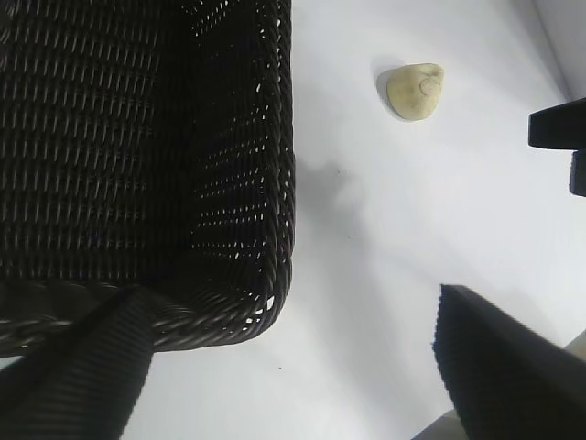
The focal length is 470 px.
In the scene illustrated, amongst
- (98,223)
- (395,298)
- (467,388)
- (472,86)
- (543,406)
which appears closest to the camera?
(543,406)

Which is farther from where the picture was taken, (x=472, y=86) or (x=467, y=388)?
(x=472, y=86)

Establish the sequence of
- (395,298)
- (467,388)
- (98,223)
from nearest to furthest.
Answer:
(467,388) → (98,223) → (395,298)

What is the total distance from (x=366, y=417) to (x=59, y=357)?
0.348 m

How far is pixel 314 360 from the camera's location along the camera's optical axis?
0.374 meters

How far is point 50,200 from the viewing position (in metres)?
0.311

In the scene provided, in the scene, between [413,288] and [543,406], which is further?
[413,288]

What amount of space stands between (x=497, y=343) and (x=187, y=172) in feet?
0.992

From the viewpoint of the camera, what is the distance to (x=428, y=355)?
0.435 metres

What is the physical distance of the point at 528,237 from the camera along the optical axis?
557 millimetres

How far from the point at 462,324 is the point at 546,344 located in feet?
0.064

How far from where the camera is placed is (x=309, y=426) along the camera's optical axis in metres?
0.358

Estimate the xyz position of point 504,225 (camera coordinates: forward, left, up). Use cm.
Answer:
(54.0, -23.4, -1.9)

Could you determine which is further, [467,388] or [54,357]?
[467,388]

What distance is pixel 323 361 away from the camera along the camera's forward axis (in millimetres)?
378

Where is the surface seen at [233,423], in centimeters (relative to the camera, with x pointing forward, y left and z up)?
(33.2, 4.6, -15.0)

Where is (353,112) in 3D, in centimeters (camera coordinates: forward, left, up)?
(46.0, -5.3, 9.3)

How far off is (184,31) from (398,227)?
0.846 ft

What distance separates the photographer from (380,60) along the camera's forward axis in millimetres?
496

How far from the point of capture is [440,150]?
20.17 inches

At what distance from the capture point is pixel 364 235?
430mm

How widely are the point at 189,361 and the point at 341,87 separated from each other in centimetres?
28.4

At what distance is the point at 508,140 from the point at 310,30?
289mm
